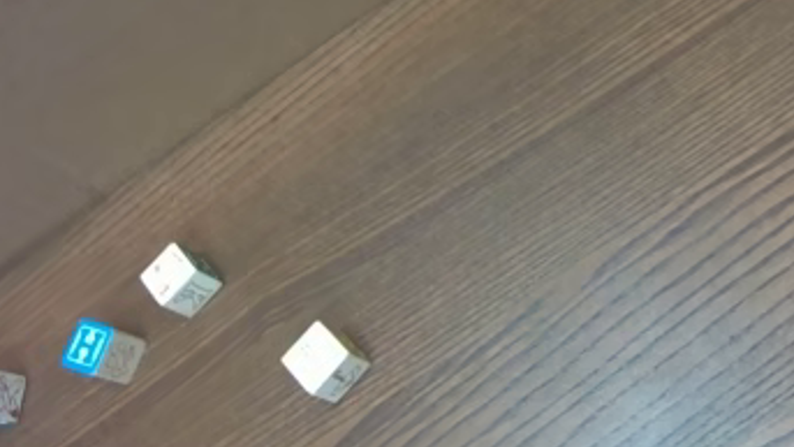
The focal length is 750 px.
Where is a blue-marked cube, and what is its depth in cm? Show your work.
Pixel: (103, 348)
Edges: (71, 340), (135, 367)
Size in pixels = √((135 - 71)² + (367 - 340)²) = 69 px
Physical size ≈ 4.1 cm
Distance = focal length · physical size / size in pixels = 750 · 4.1 / 69 = 44.6 cm
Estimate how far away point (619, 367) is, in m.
0.386
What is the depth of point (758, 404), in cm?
35.9
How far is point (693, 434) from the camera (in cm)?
36.3
